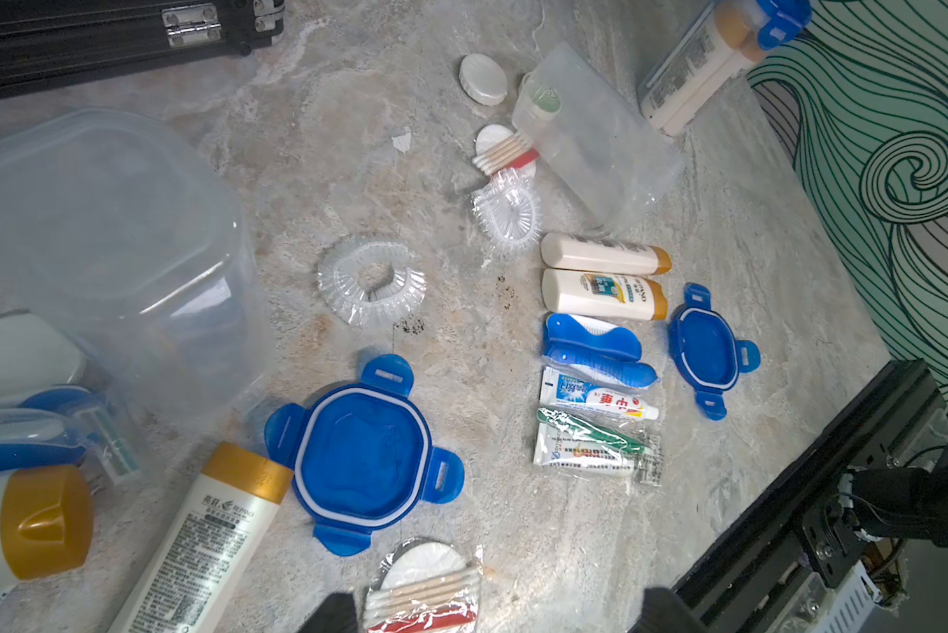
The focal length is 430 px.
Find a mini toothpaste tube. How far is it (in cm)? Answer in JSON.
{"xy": [563, 391], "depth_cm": 34.8}
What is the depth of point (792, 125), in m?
0.66
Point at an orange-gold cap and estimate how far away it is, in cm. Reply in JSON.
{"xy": [45, 505], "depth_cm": 17.2}
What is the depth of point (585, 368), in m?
0.36
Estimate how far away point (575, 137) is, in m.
0.43
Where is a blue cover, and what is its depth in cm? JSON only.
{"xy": [355, 443], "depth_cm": 27.0}
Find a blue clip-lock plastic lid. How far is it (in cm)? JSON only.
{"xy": [784, 3], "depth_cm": 36.6}
